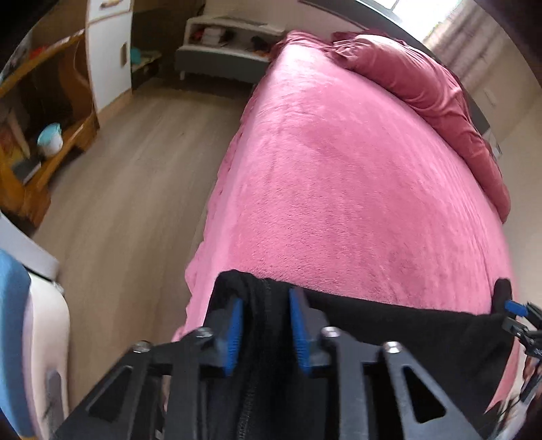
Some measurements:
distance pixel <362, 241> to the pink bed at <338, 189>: 5.4 centimetres
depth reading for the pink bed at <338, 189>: 18.3 centimetres
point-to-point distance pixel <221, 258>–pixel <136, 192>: 64.0 centimetres
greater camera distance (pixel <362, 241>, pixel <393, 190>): pixel <393, 190>
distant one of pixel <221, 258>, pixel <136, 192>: pixel <136, 192>
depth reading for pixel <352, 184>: 19.1 centimetres
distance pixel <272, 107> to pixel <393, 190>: 18.7 centimetres
